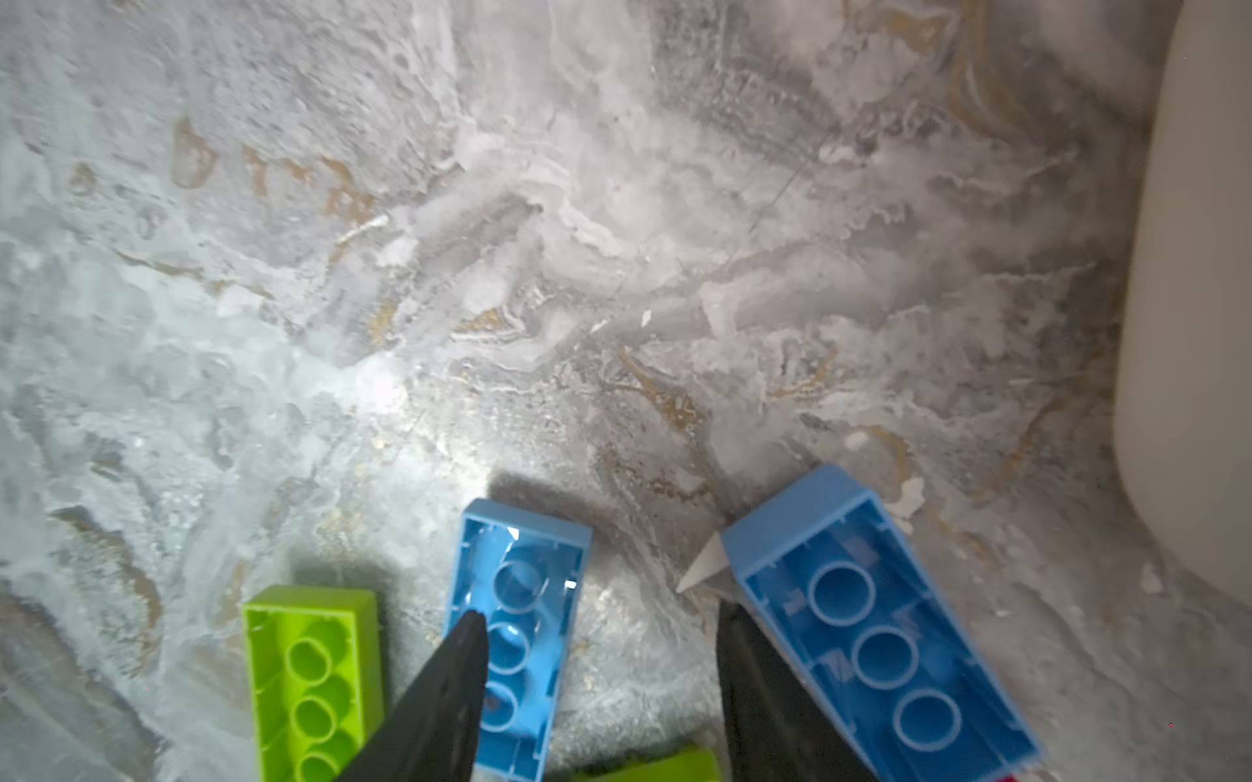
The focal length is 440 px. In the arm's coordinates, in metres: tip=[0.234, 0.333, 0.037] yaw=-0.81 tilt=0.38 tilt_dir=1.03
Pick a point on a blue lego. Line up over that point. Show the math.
Blue lego: pixel (841, 590)
Going straight down, the gripper lands at: (601, 573)
Error right in the picture ≈ 0.053 m
Error up in the picture ≈ 0.009 m (as if seen from straight overhead; perspective puts the point's pixel below the landing spot)
Picture right, in the arm's axes = (cos(yaw), sin(yaw)) = (cos(-0.81), sin(-0.81)) = (0.689, -0.724)
Picture up, in the arm's axes = (-sin(yaw), cos(yaw)) = (0.724, 0.689)
Move = error right × picture right + error up × picture up = 0.053 × (0.689, -0.724) + 0.009 × (0.724, 0.689) = (0.043, -0.032) m
Target = tip + move = (0.234, 0.333) + (0.043, -0.032) = (0.277, 0.301) m
Length of the move = √(0.043² + (-0.032)²) = 0.054 m
Already lined up (within 0.02 m)? 0.054 ≥ 0.02, so no
